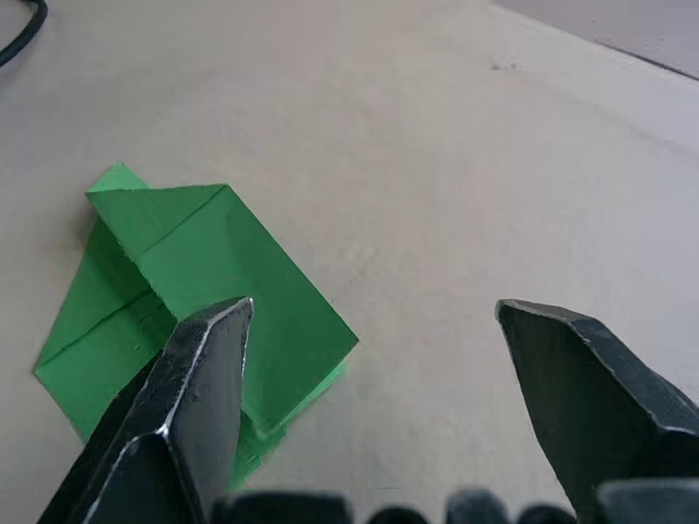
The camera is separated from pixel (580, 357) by 3in.
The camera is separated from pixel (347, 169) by 8in.
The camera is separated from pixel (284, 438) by 5in.
